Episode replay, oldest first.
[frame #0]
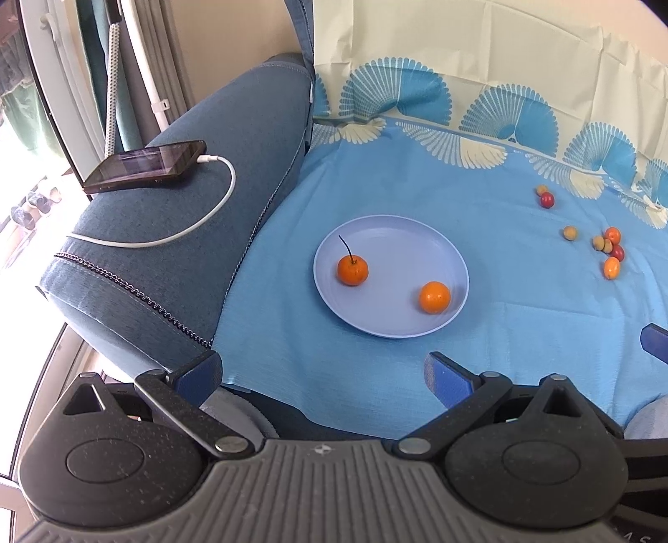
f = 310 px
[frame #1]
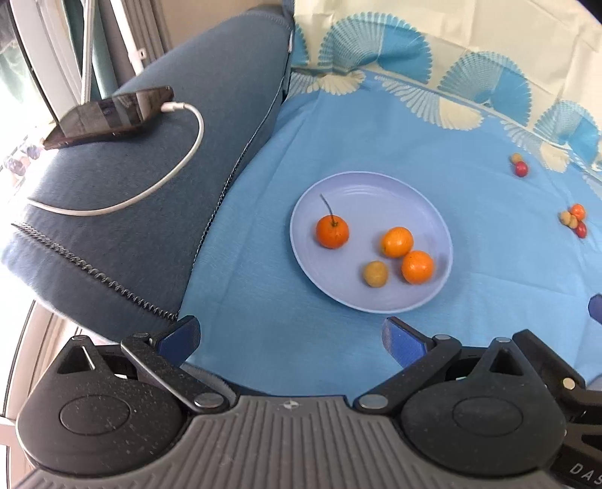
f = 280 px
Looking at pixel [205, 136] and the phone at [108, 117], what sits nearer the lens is the phone at [108, 117].
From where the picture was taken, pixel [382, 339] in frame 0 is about 13.1 inches away.
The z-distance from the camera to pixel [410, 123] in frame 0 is 23.9 inches.
